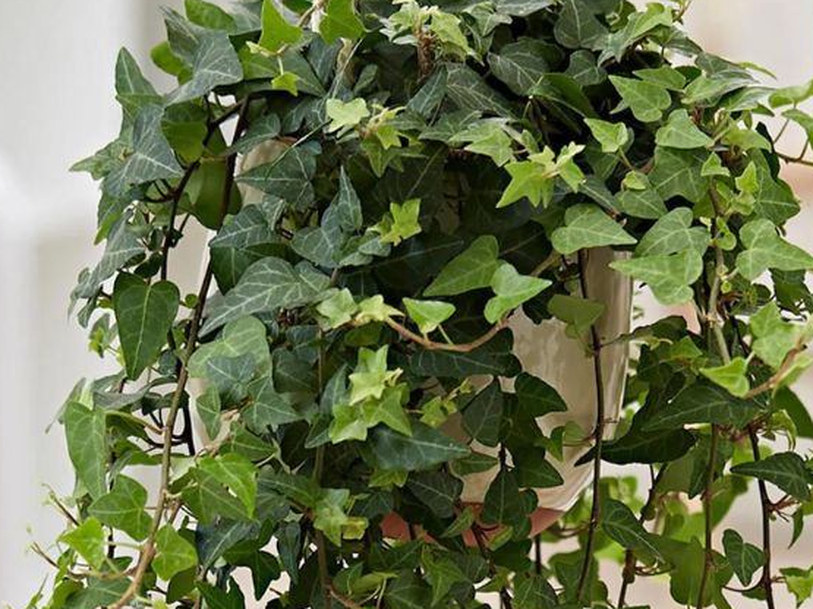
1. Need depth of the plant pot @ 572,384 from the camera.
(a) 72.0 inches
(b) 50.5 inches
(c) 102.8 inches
(b)
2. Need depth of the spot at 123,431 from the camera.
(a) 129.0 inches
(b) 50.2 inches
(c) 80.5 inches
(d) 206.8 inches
(b)
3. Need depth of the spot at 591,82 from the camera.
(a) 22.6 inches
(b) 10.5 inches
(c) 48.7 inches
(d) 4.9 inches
(c)
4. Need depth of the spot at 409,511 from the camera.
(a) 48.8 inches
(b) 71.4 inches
(a)
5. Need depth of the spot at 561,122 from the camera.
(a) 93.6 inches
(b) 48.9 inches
(b)
